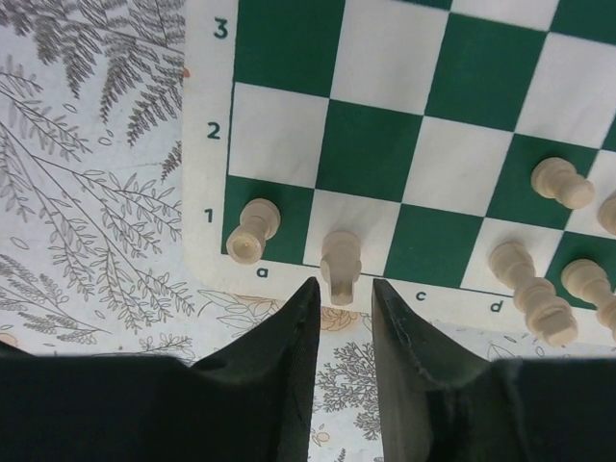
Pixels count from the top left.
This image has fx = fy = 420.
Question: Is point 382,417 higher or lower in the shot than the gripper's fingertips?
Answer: lower

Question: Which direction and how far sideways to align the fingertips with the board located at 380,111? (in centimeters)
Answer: 1.3 centimeters to the right

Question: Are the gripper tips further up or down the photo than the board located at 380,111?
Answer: down

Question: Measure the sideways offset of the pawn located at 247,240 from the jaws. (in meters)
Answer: 0.036 meters to the left

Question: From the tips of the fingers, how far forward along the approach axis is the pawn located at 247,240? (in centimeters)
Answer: approximately 1.5 centimeters

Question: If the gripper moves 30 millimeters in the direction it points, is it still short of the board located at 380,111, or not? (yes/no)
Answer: yes

